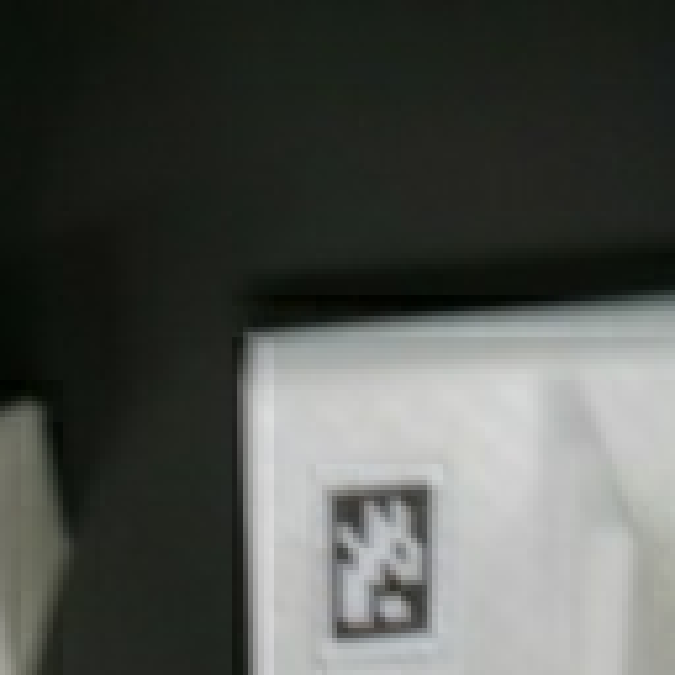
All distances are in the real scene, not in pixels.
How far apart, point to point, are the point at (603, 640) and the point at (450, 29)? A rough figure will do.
That's roughly 7 centimetres.
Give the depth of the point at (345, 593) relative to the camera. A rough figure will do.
About 17 centimetres.
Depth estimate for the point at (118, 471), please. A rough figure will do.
Somewhere near 17 centimetres.
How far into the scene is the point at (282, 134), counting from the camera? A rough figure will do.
The camera is 15 centimetres from the point at (282, 134).
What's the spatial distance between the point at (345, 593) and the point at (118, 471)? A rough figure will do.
I get 5 centimetres.
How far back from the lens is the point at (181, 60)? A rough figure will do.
Roughly 15 centimetres from the viewpoint.
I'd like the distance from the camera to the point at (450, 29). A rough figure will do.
Somewhere near 15 centimetres.
